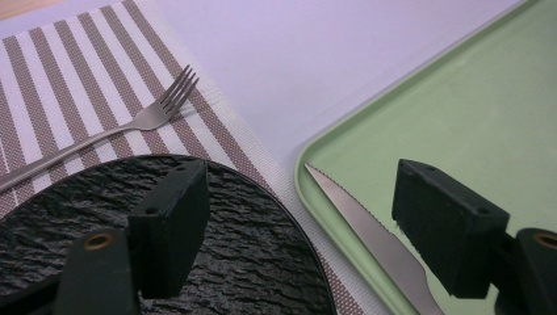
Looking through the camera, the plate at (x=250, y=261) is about 0.16 metres away.
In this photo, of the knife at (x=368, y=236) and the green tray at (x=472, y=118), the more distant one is the green tray.
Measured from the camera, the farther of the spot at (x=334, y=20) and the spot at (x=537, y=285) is the spot at (x=334, y=20).
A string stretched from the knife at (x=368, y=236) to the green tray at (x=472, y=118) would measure 0.13 metres.
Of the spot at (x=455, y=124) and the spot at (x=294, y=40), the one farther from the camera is the spot at (x=294, y=40).
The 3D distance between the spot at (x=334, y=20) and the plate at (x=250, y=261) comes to 0.25 metres.
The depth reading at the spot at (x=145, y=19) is 0.29 metres.
